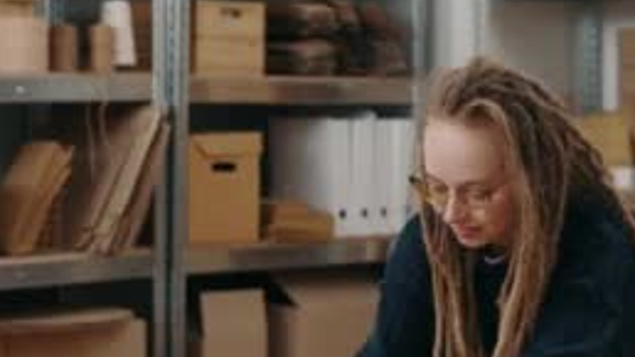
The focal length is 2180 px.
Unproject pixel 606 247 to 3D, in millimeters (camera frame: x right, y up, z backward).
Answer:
(395, -94, -2962)

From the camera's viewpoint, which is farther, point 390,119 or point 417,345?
point 390,119

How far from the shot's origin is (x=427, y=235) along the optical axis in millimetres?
3082

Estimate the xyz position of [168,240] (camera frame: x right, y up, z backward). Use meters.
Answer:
(-0.34, -0.14, -5.05)

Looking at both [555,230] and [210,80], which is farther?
[210,80]

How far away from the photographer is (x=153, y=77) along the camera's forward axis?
4.99 metres

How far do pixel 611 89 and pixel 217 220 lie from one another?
3.86 ft

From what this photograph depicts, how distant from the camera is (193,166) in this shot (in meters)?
5.08

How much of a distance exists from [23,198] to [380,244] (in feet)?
3.42

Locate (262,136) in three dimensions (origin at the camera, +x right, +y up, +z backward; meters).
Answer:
(-0.14, 0.10, -5.33)

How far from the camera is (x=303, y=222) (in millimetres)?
5335

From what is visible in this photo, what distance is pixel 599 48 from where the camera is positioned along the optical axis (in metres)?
5.70

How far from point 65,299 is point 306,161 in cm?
69

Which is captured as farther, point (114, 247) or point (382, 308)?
point (114, 247)

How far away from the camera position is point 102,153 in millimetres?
4984

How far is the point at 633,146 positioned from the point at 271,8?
37.1 inches

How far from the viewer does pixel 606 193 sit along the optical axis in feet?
10.0

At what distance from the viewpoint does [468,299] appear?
121 inches

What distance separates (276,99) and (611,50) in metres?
0.98

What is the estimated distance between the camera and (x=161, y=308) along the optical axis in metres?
5.03

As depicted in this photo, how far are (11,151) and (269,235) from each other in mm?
669
